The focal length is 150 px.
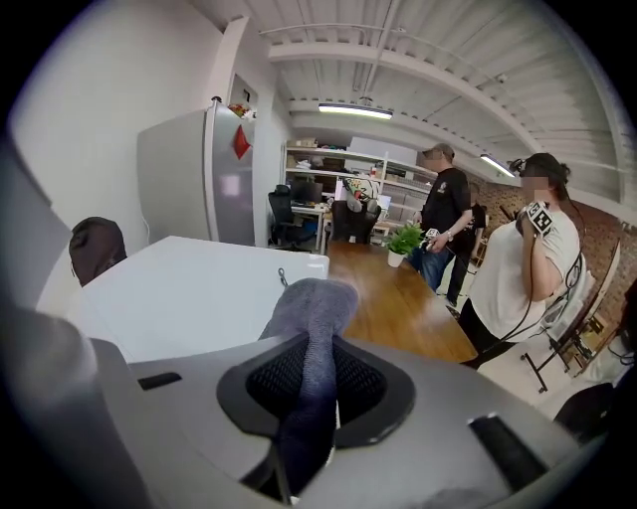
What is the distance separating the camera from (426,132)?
227.0 centimetres

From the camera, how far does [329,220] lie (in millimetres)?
2130

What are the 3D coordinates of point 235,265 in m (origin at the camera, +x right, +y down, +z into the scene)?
(-0.176, 0.021, 0.288)

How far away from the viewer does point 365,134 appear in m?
2.688

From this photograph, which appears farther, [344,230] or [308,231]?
[308,231]

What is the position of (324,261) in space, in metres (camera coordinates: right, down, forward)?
(0.010, 0.013, 0.299)

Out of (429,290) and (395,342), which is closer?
(395,342)

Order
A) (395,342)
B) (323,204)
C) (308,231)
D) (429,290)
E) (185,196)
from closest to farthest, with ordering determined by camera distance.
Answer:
(395,342) < (185,196) < (429,290) < (308,231) < (323,204)

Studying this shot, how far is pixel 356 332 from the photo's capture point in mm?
468

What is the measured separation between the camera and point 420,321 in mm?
520

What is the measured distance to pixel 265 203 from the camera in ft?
7.168

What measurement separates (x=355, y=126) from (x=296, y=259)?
365.4cm

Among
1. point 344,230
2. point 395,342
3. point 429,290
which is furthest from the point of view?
point 344,230

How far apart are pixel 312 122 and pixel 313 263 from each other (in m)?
3.680

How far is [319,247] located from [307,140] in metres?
2.048

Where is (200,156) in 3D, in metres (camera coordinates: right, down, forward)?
(-0.526, -0.439, 0.485)

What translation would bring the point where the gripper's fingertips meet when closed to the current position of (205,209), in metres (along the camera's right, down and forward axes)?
(-0.537, -0.275, 0.491)

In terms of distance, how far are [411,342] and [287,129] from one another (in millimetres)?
3711

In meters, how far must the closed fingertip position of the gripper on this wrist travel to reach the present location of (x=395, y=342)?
0.486

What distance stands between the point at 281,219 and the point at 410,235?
1.866m

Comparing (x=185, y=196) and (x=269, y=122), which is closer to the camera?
(x=185, y=196)

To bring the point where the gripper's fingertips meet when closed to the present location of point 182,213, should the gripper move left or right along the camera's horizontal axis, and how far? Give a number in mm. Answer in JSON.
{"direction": "left", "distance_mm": 687}

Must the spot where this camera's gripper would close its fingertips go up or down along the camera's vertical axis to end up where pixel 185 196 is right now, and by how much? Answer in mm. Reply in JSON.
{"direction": "up", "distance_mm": 341}

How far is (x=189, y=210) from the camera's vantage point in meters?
0.587

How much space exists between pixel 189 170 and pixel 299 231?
1746mm

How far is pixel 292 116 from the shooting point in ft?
8.314

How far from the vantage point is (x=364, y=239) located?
1704 millimetres
